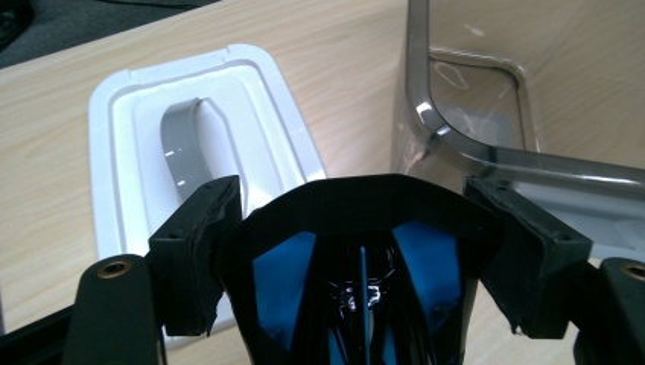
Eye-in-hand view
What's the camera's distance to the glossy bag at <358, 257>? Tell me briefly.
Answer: 8.1 cm, roughly.
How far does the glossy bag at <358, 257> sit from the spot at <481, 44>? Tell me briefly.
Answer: 34.7 cm
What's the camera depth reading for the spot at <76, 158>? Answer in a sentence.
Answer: The spot at <76, 158> sits about 26.8 cm away.
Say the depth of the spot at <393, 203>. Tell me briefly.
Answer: Roughly 7.3 cm.
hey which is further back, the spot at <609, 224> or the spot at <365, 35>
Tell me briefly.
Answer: The spot at <365, 35>.
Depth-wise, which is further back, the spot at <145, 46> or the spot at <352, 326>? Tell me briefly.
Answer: The spot at <145, 46>, by depth.
